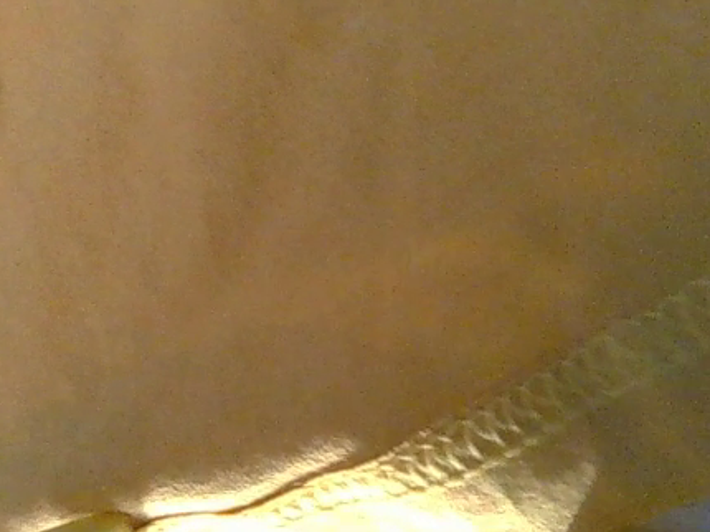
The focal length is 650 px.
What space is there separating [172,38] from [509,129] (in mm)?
53

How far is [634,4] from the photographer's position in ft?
0.24

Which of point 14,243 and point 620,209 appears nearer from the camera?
point 620,209

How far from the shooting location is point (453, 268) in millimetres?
85

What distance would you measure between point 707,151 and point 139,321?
0.281 ft

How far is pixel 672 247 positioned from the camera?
0.246ft

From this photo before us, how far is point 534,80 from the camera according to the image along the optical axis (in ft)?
0.26

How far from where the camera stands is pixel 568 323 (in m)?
0.08

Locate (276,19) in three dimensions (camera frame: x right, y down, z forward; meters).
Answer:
(-0.011, -0.034, 0.091)

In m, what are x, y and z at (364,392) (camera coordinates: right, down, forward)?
(0.001, 0.018, 0.092)

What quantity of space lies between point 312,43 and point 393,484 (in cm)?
6.1

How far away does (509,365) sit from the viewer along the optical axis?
3.26 inches

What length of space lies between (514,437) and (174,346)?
5.6 cm

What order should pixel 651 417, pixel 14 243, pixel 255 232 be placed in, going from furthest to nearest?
pixel 14 243, pixel 255 232, pixel 651 417

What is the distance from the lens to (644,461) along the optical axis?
7.7 cm

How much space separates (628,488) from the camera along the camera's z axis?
78 mm

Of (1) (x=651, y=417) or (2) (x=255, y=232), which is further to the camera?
(2) (x=255, y=232)

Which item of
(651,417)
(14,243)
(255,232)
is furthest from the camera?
(14,243)

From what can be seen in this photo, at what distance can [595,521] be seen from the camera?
0.08 m

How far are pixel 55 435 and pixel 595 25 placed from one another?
111 mm

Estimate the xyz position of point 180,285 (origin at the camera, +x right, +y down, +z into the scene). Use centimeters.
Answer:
(-2.8, 0.3, 10.3)

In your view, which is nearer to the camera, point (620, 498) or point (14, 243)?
point (620, 498)
